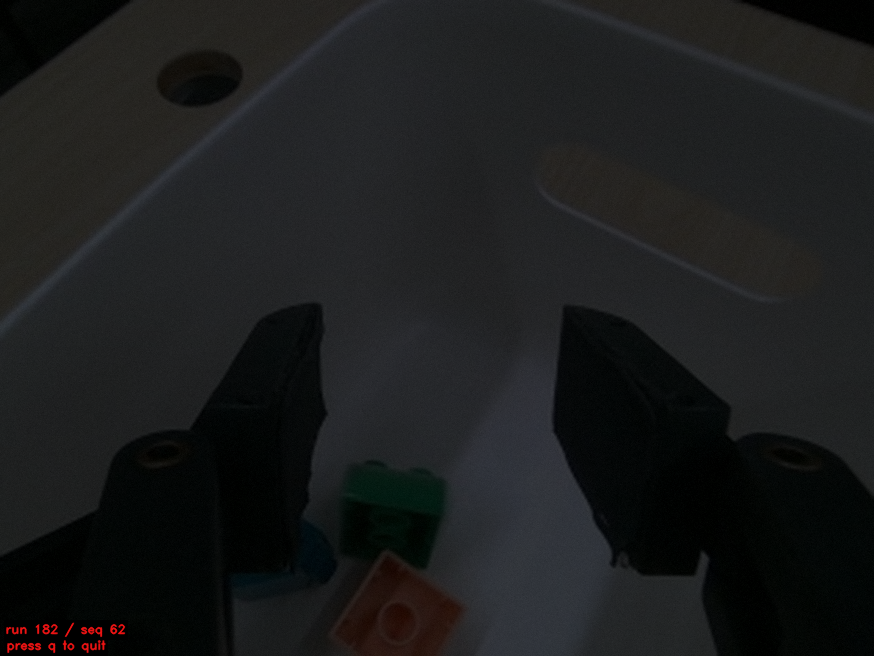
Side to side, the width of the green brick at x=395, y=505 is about 3.2cm.
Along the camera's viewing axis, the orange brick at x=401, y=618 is 18.9cm out.
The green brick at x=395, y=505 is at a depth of 18.6cm.
